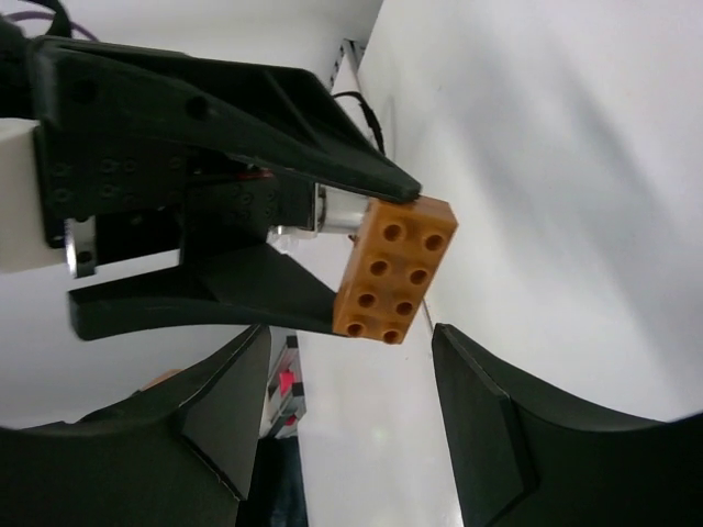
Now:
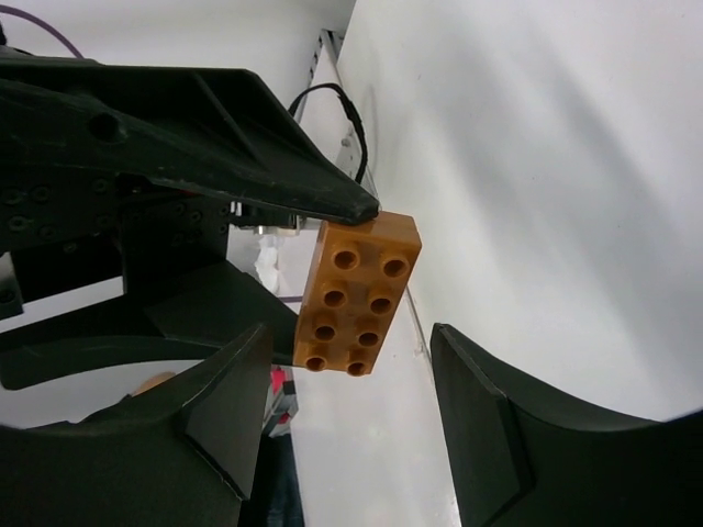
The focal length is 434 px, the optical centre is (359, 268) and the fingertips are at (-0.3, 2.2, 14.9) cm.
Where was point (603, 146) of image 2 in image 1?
[612, 153]
